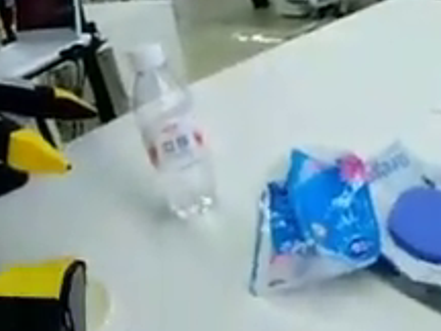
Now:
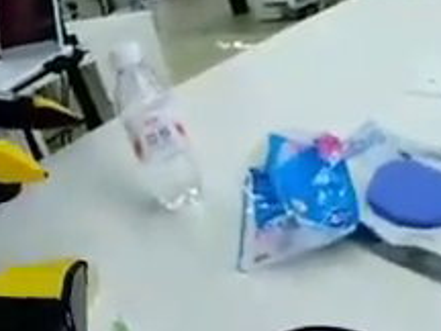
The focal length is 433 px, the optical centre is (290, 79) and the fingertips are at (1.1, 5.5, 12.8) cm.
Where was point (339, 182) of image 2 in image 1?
[361, 209]
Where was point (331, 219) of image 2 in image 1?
[352, 248]
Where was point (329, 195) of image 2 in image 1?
[351, 221]
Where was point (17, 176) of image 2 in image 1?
[34, 167]
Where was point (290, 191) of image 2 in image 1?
[311, 214]
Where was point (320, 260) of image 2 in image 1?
[337, 289]
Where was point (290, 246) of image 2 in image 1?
[307, 272]
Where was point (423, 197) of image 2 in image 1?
out of view
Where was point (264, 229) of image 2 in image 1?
[280, 252]
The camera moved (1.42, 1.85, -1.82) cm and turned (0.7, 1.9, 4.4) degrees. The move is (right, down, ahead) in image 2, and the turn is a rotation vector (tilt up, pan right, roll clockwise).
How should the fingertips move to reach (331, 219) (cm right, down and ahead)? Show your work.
In image 1: (352, 248)
Lens distortion: too large to triangulate
Estimated depth ≈ 32.9 cm
Right of the camera ≈ 3.3 cm
Down from the camera ≈ 11.1 cm
From the fingertips = (right, down, depth) − fingertips = (3.3, 11.1, 32.9) − (1.1, 5.5, 12.8) = (2.2, 5.6, 20.1) cm
If I closed now, would that point be between the fingertips? no
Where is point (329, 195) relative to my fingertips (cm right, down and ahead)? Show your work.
In image 1: (351, 221)
Lens distortion: too large to triangulate
Estimated depth ≈ 35.6 cm
Right of the camera ≈ 3.3 cm
Down from the camera ≈ 9.8 cm
From the fingertips = (right, down, depth) − fingertips = (3.3, 9.8, 35.6) − (1.1, 5.5, 12.8) = (2.2, 4.3, 22.8) cm
If I closed now, would that point be between the fingertips? no
